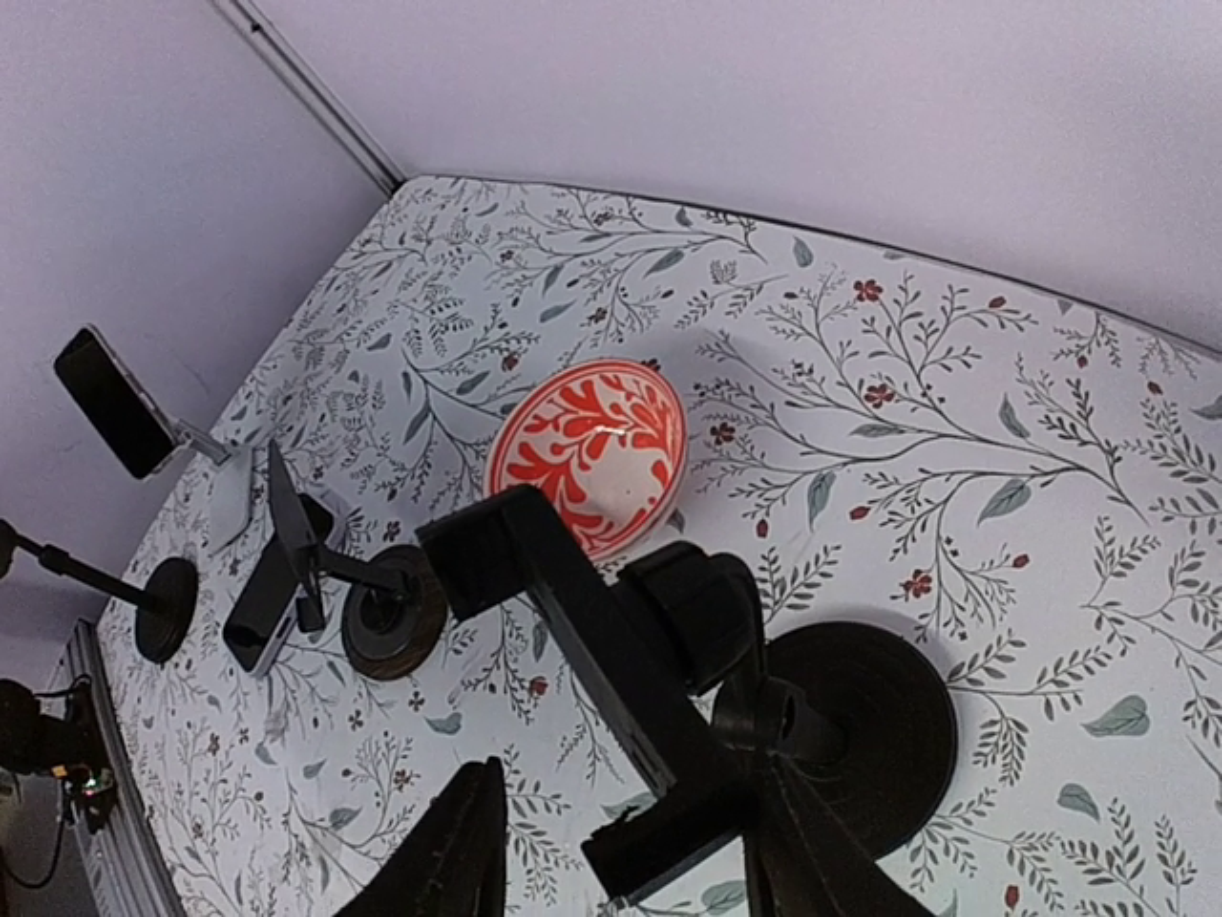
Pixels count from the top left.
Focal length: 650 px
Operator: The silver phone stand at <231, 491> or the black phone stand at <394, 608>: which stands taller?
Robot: The black phone stand
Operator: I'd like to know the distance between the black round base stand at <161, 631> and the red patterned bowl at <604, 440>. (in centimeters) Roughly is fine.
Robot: ~49 centimeters
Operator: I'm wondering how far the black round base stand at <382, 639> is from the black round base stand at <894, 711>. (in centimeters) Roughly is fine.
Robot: ~30 centimeters
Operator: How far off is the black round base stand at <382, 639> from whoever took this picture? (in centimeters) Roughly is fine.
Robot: ~39 centimeters
